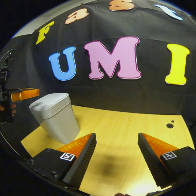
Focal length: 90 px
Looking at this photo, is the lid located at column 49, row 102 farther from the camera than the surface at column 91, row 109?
No.
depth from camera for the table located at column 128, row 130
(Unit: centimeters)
49.2
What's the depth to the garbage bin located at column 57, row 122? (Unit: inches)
15.2
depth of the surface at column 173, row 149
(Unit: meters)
0.057
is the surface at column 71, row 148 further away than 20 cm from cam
No.
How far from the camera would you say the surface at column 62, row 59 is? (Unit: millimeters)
632
